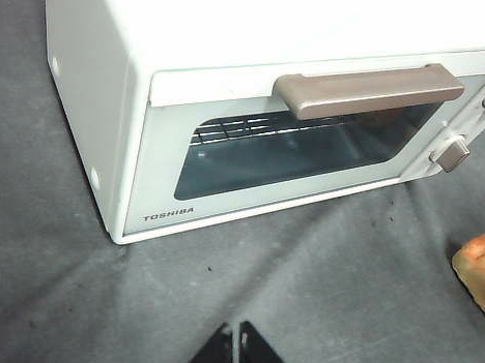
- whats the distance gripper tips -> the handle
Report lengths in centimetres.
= 18.7
